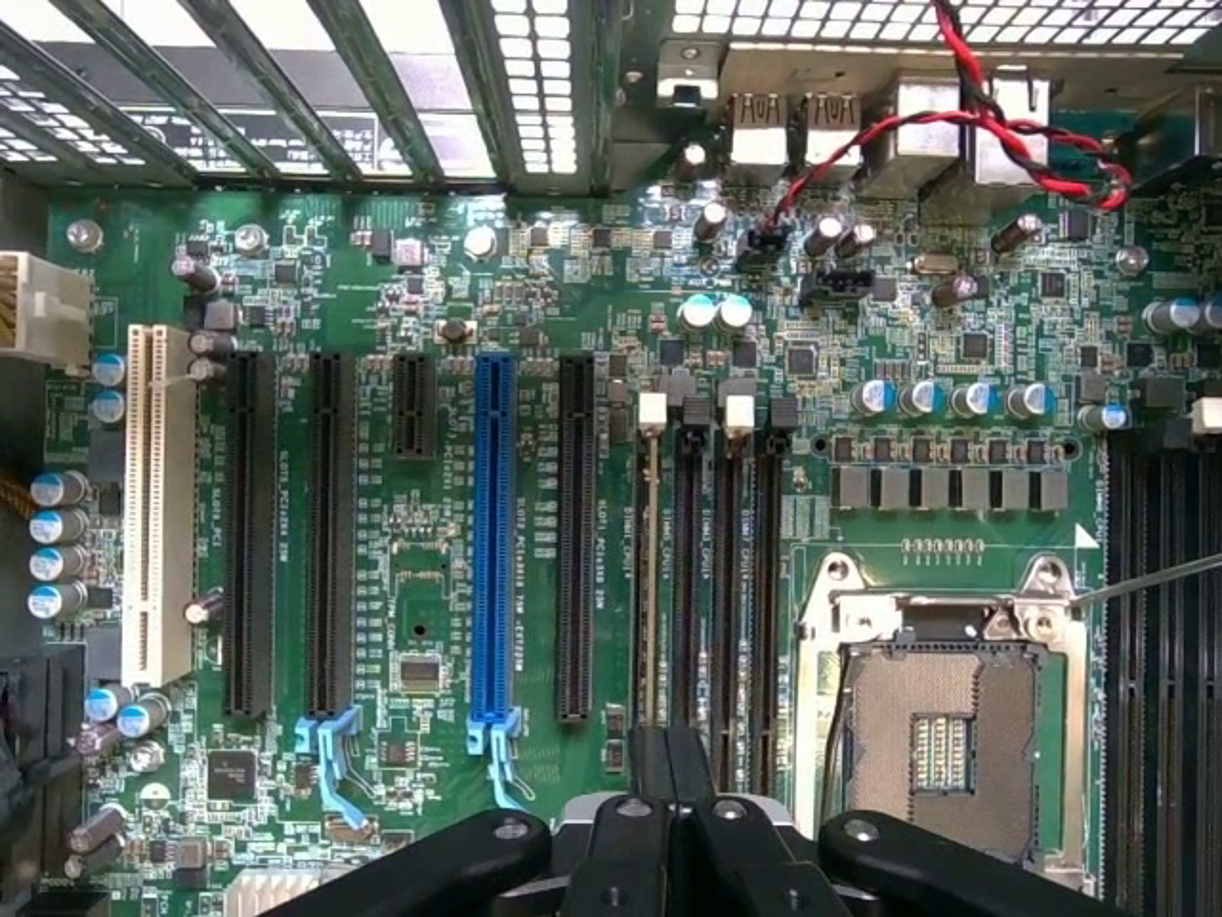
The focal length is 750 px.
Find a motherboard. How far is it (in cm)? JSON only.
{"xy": [478, 486], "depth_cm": 18.6}
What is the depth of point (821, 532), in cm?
19.5
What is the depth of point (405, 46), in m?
0.196
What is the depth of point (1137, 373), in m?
0.198
